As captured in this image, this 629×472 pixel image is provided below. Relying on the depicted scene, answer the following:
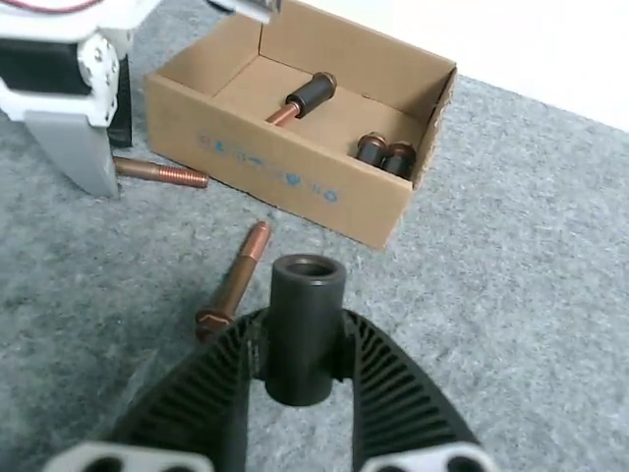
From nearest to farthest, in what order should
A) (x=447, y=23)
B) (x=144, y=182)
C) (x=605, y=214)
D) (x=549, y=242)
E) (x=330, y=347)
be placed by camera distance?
(x=330, y=347) → (x=144, y=182) → (x=549, y=242) → (x=605, y=214) → (x=447, y=23)

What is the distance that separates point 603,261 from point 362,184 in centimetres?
17.9

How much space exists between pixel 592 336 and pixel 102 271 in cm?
25.8

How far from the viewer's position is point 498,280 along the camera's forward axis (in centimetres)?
25.9

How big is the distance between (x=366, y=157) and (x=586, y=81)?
247mm

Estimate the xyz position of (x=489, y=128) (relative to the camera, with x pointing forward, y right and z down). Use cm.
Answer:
(36.5, 13.5, -8.9)

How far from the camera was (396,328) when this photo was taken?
0.733 ft

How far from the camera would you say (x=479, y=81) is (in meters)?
0.415

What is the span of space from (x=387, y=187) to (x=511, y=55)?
10.14 inches

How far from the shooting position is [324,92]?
0.320 m

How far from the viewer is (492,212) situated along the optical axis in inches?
11.68

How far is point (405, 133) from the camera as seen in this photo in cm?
33.3

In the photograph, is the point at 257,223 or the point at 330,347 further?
the point at 257,223

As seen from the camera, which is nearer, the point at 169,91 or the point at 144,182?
the point at 169,91

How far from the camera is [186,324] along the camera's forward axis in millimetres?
203

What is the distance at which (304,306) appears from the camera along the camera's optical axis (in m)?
0.113

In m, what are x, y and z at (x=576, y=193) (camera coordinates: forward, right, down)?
(0.331, 0.186, -0.032)

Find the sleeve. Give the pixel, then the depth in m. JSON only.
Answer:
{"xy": [300, 296], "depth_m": 0.113}
